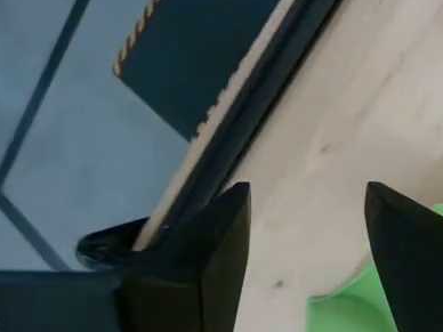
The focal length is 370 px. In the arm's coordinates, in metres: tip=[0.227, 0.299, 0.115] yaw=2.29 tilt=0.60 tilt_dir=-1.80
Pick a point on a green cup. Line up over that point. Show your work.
Green cup: pixel (351, 308)
Going straight down, the gripper lands at: (364, 186)
Error right in the picture ≈ -0.009 m
Error up in the picture ≈ -0.068 m
Picture right, in the arm's axes = (cos(yaw), sin(yaw)) = (cos(2.29), sin(2.29)) = (-0.659, 0.752)
Picture up, in the arm's axes = (-sin(yaw), cos(yaw)) = (-0.752, -0.659)
Move = error right * picture right + error up * picture up = -0.009 * (-0.659, 0.752) + (-0.068) * (-0.752, -0.659) = (0.057, 0.038) m
New position = tip + move = (0.227, 0.299) + (0.057, 0.038) = (0.284, 0.337) m
Length of the move = sqrt(0.057^2 + 0.038^2) = 0.069 m
Already lined up (within 0.02 m)? 0.069 >= 0.02, so no
